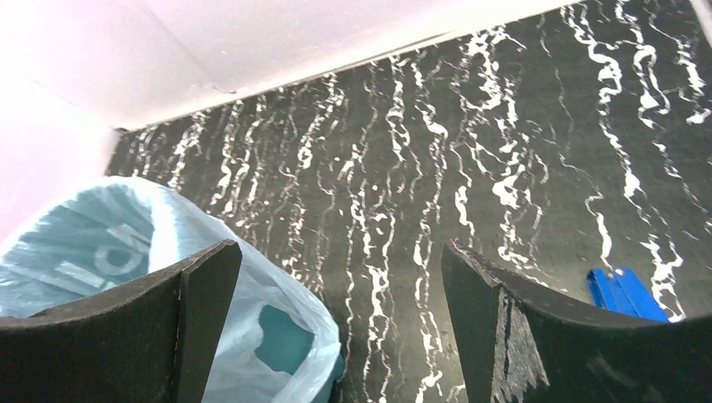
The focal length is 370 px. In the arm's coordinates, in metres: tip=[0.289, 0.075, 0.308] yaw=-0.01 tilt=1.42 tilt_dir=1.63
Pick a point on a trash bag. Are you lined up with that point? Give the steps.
Trash bag: at (127, 227)
Where the gripper would land if lowered vertically: (467, 350)
Gap right in the picture ≈ -0.248 m
Gap up in the picture ≈ 0.092 m
Picture right, in the arm's axes = (cos(yaw), sin(yaw)) = (cos(-0.01), sin(-0.01)) = (1.000, -0.010)
Picture up, in the arm's axes = (-sin(yaw), cos(yaw)) = (0.010, 1.000)
Move = gap right * picture right + gap up * picture up = -0.248 * (1.000, -0.010) + 0.092 * (0.010, 1.000) = (-0.247, 0.094) m
Goal = tip + move = (0.289, 0.075) + (-0.247, 0.094) = (0.042, 0.169) m
Distance to move = sqrt((-0.247)^2 + 0.094^2) = 0.264 m
Lined up (within 0.02 m)? 0.264 >= 0.02, so no
